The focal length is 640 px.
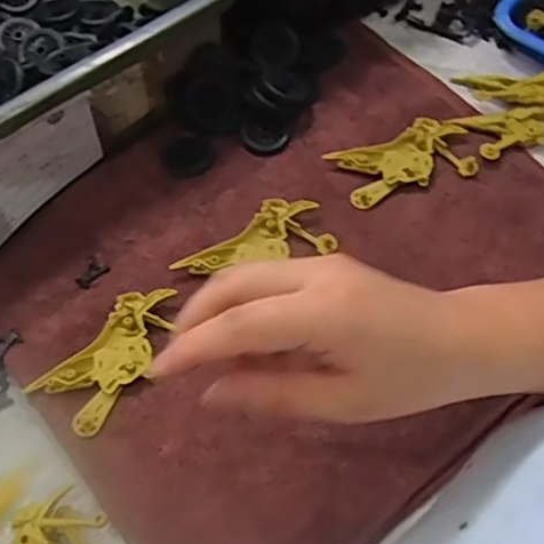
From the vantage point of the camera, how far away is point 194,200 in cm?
46.9

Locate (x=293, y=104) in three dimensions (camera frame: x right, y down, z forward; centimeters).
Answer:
(1.6, -12.6, 48.4)

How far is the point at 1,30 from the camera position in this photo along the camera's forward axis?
0.530 metres

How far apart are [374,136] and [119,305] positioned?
23.3 cm

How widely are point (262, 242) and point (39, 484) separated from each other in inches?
8.16

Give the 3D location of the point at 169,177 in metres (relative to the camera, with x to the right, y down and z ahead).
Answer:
(-0.077, -0.071, 0.482)

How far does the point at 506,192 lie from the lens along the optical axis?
1.553 feet

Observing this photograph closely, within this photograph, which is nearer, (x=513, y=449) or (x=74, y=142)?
(x=513, y=449)

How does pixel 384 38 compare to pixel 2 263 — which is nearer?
pixel 2 263

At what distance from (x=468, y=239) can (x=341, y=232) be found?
0.295 ft

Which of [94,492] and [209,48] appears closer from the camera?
[94,492]

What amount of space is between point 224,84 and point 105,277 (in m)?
0.171

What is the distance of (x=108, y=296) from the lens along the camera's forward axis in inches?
16.65

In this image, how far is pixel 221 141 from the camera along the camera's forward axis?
0.493 meters

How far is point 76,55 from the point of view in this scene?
458 millimetres

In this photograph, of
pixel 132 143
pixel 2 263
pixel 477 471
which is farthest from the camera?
pixel 132 143

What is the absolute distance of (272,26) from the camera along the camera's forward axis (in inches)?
19.91

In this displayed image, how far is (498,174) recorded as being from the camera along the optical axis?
0.480 m

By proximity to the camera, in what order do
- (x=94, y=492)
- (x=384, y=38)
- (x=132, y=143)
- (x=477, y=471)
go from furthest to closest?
(x=384, y=38) → (x=132, y=143) → (x=94, y=492) → (x=477, y=471)

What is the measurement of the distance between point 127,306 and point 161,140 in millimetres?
143

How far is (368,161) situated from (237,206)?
4.04 inches

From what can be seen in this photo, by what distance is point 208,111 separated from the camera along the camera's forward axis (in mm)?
489

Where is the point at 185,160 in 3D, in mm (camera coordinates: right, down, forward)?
(-66, -85, 490)
